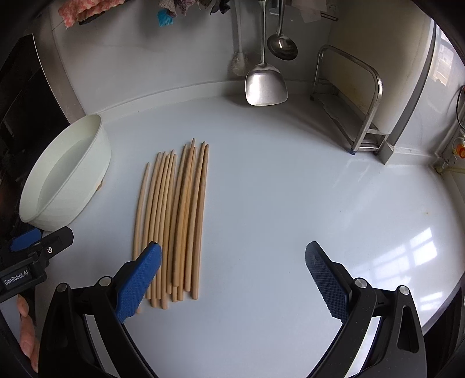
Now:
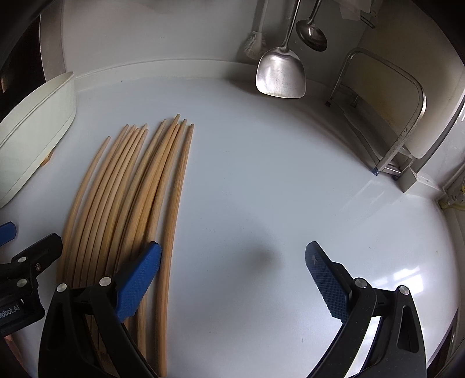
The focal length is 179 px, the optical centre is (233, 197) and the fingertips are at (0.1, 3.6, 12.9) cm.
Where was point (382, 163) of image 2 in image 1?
[355, 144]
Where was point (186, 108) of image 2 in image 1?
[199, 131]
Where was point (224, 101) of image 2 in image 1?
[225, 119]
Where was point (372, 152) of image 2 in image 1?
[347, 136]
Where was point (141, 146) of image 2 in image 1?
[174, 167]
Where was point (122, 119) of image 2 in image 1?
[153, 146]
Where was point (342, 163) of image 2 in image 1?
[323, 152]
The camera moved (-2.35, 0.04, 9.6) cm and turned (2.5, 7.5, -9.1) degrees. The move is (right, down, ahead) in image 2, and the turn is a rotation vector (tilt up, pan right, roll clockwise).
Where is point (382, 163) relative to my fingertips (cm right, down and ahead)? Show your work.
Match in image 1: (355, 144)
Lens distortion: too large to triangulate
Depth ≈ 19.2 cm
Right of the camera ≈ 22.1 cm
Down from the camera ≈ -5.0 cm
From the fingertips = (right, down, depth) − fingertips = (22.1, -5.0, 19.2) − (0.1, 3.6, 12.9) = (22.0, -8.6, 6.3) cm
Between the fingers? no
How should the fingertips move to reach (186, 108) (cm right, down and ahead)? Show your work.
Match in image 1: (199, 131)
Lens distortion: too large to triangulate
Depth ≈ 21.9 cm
Right of the camera ≈ -6.4 cm
Down from the camera ≈ -12.2 cm
From the fingertips = (right, down, depth) − fingertips = (-6.4, -12.2, 21.9) − (0.1, 3.6, 12.9) = (-6.5, -15.8, 9.0) cm
Between the fingers? no
